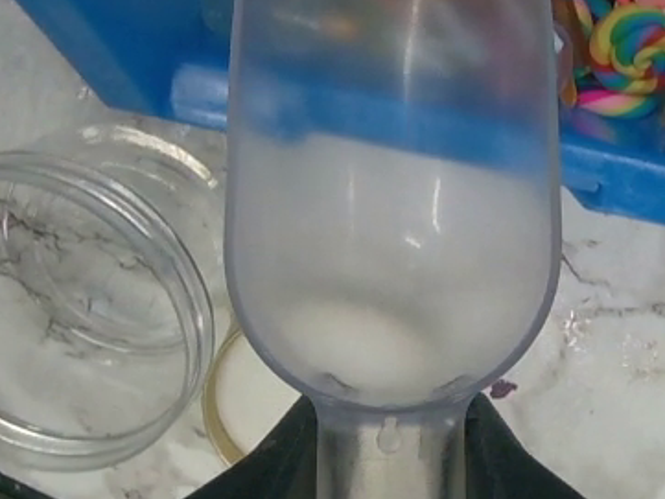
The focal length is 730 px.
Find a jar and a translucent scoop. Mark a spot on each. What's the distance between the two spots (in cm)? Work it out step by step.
Jar: pixel (34, 299), depth: about 23.8 cm
Translucent scoop: pixel (395, 220), depth: about 11.8 cm
Difference across the image: about 12.6 cm
Depth difference = 23.8 - 11.8 = 12.0 cm
Distance = sqrt(difference across the image^2 + depth difference^2) = sqrt(12.6^2 + 12.0^2) = 17.4 cm
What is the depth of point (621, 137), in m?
0.171
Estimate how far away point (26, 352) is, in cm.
24.7
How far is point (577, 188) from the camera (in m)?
0.167
